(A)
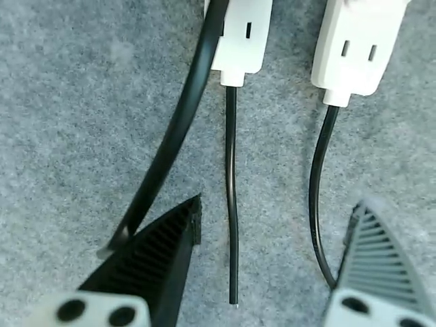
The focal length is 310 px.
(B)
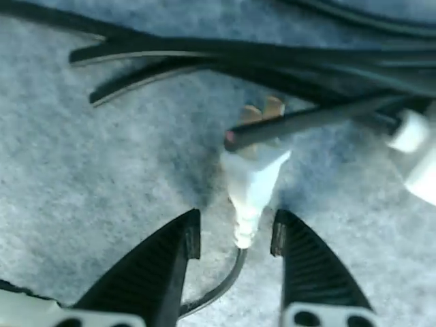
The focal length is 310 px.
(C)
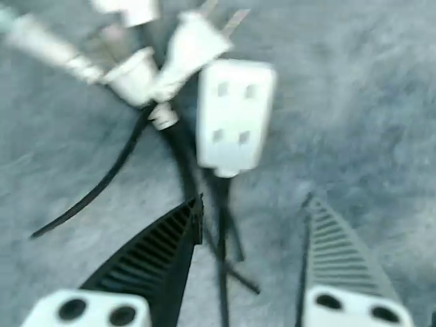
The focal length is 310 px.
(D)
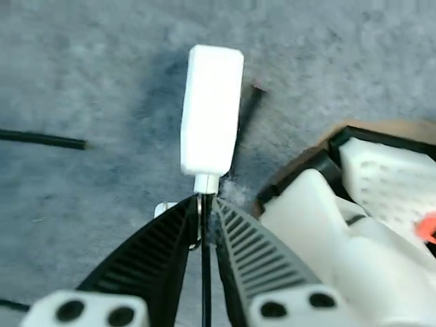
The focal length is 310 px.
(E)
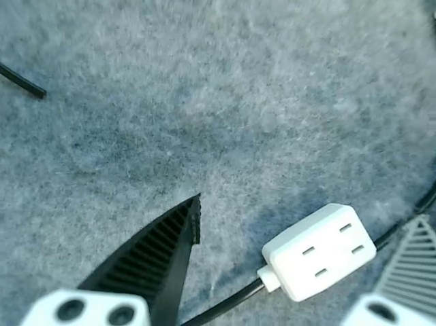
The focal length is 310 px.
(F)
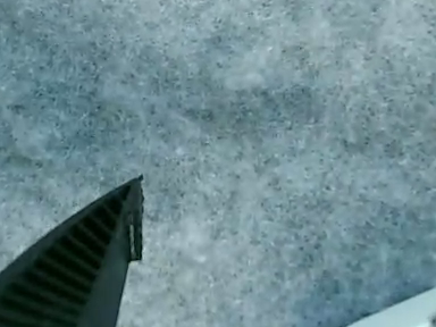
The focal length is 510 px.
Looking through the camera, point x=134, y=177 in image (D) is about 0.18m away.
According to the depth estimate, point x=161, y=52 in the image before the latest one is 0.22m from the camera.
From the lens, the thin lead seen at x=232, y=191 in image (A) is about 0.19m away.
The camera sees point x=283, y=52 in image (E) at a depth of 0.19m.
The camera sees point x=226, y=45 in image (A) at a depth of 0.15m.
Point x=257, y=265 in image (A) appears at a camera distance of 0.20m.
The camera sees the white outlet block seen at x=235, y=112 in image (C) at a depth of 0.16m.
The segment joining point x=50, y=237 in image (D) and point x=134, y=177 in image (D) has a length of 0.07m.
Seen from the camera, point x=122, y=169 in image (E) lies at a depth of 0.21m.
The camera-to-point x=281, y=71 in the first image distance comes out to 0.17m.
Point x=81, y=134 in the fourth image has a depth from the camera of 0.16m.
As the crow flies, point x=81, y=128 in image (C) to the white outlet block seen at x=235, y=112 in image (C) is 0.09m.
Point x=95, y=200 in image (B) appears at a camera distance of 0.13m.
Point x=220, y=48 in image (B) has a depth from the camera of 0.09m.
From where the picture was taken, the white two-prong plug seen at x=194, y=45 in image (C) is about 0.16m away.
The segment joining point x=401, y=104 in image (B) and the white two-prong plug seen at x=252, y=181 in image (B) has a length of 0.05m.
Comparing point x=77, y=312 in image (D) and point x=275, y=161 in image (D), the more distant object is point x=275, y=161 in image (D).
